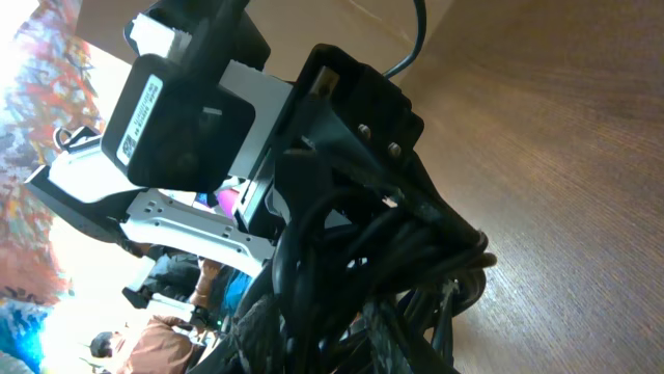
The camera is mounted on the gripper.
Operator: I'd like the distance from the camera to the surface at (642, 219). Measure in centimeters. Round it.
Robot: about 23 cm
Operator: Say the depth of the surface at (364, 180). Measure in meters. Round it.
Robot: about 0.13 m
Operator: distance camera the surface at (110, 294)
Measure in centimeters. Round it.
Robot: about 259 cm
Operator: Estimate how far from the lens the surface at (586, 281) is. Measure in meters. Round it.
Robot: about 0.24 m
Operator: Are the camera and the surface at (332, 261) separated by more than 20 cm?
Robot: no
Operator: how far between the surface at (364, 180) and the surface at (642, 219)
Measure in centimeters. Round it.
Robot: about 23 cm
